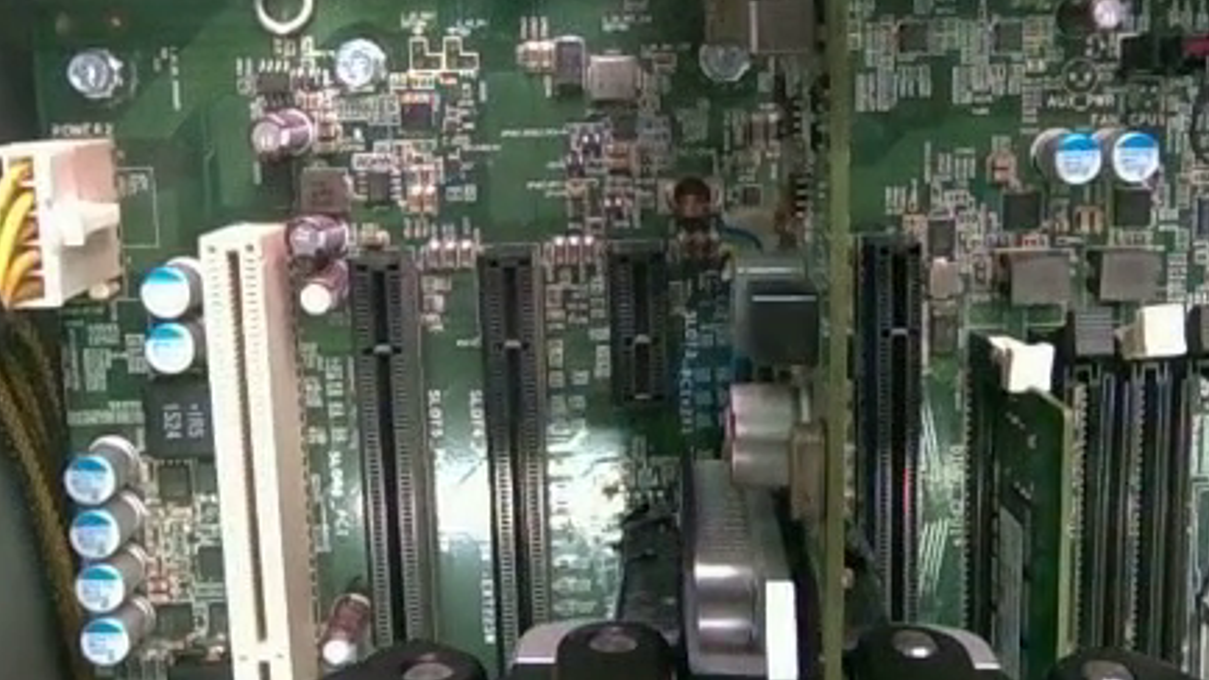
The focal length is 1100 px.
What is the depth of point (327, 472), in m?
0.181
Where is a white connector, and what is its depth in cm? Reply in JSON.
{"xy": [40, 224], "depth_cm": 15.3}
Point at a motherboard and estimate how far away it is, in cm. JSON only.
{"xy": [486, 90], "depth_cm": 17.6}
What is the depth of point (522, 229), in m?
0.179
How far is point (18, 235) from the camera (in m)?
0.149
